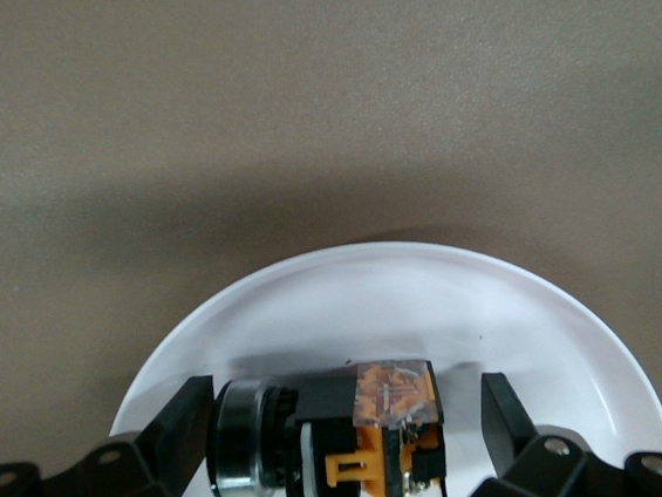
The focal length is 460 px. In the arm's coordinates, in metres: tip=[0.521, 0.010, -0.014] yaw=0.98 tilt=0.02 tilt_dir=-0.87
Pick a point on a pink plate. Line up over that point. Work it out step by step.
Pink plate: pixel (410, 292)
Where the gripper would land: (347, 382)
Offset right in the picture: about 0.022 m
Offset up in the picture: about 0.038 m
Picture right, in the arm's axes = (cos(yaw), sin(yaw)) = (cos(0.98), sin(0.98)) = (0.557, 0.830)
Picture up, in the arm's axes = (-sin(yaw), cos(yaw)) = (-0.830, 0.557)
Move = offset right * picture right + offset up * picture up = 0.022 * (0.557, 0.830) + 0.038 * (-0.830, 0.557) = (-0.019, 0.039) m
Goal = tip + move = (0.521, 0.010) + (-0.019, 0.039) = (0.502, 0.049) m
Distance to move = sqrt((-0.019)^2 + 0.039^2) = 0.043 m
Lined up to begin with (within 0.02 m)? 0.043 >= 0.02, so no
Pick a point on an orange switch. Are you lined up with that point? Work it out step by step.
Orange switch: pixel (376, 422)
Where the gripper would land: (347, 382)
Offset right in the picture: about 0.011 m
Offset up in the picture: about 0.009 m, after correcting for the viewing angle (in raw pixels, the point is below the landing spot)
Picture right, in the arm's axes = (cos(yaw), sin(yaw)) = (cos(0.98), sin(0.98)) = (0.557, 0.830)
Picture up, in the arm's axes = (-sin(yaw), cos(yaw)) = (-0.830, 0.557)
Move = offset right * picture right + offset up * picture up = 0.011 * (0.557, 0.830) + 0.009 * (-0.830, 0.557) = (-0.001, 0.014) m
Goal = tip + move = (0.521, 0.010) + (-0.001, 0.014) = (0.520, 0.024) m
Distance to move = sqrt((-0.001)^2 + 0.014^2) = 0.014 m
Lined up (within 0.02 m)? 0.014 < 0.02, so yes
